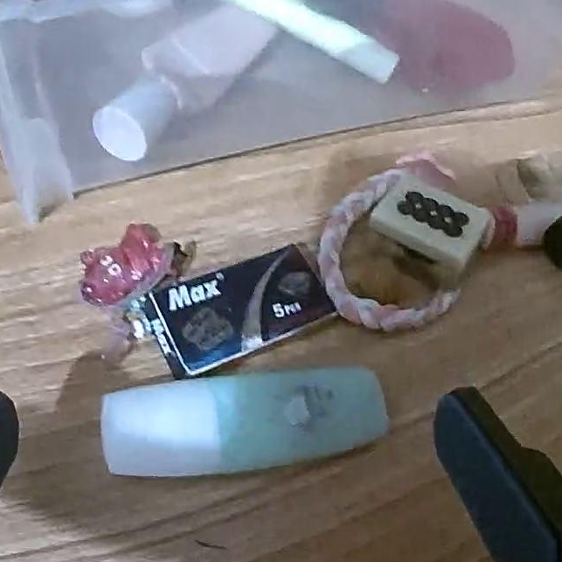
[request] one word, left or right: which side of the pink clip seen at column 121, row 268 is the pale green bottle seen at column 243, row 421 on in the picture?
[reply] right
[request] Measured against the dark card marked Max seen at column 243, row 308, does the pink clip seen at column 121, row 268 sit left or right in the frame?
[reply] left
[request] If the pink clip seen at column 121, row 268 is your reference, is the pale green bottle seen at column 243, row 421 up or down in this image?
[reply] down
